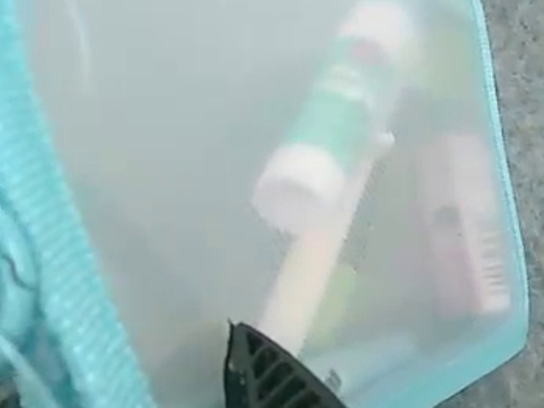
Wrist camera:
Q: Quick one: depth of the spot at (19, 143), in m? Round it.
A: Close to 0.09 metres.
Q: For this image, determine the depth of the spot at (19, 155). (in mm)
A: Close to 90 millimetres.
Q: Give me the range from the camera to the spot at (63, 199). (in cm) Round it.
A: Looks like 9 centimetres.
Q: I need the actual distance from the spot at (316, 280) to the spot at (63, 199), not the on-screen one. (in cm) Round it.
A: The distance is about 13 centimetres.
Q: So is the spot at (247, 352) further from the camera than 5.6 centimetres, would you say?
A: Yes.
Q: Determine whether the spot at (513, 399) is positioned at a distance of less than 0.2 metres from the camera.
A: No.
